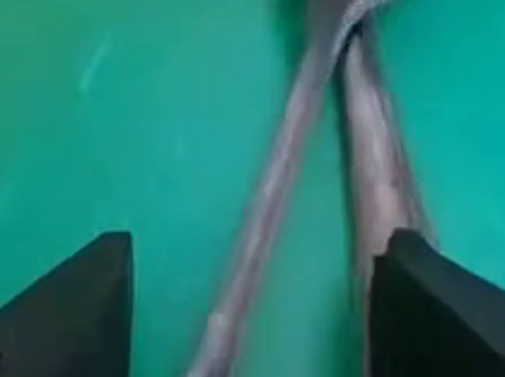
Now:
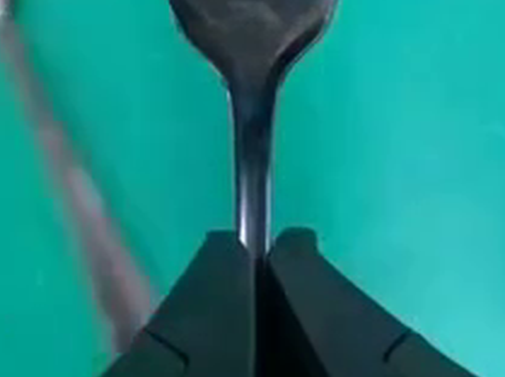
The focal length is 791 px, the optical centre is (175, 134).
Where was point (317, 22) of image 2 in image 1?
moved
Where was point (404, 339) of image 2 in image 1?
on the gripper
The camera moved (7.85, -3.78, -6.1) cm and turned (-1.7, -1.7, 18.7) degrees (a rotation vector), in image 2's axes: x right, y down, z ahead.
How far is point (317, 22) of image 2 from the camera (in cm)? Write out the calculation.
Match in image 1: it moved, so can't triangulate
Depth by eye ≈ 11.2 cm
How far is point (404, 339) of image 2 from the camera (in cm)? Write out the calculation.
Match in image 1: it moves with the camera, so can't triangulate
Depth by eye ≈ 7.4 cm
